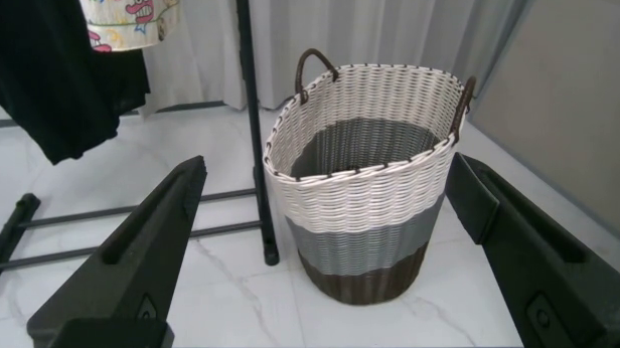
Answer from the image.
Query: Depth estimate for the point at (541,192), please. Tell me briefly.
Result: From where the picture was taken, the point at (541,192) is about 1.099 m away.
Query: If I'm looking through this camera, how far away is the point at (335,278)? Tell me briefly.
Result: Along the camera's viewing axis, the point at (335,278) is 0.690 m out.
Query: How far into the scene is the point at (619,219), counting from the camera? Tell me briefly.
Result: Looking through the camera, the point at (619,219) is about 0.953 m away.
Query: Measure how far the point at (255,14) and the point at (268,125) are from each other. Tell me briefly.
Result: The point at (255,14) and the point at (268,125) are 0.429 m apart.
Query: At what distance from the camera does the point at (255,14) appear? Tell me briefly.
Result: Along the camera's viewing axis, the point at (255,14) is 1.204 m out.
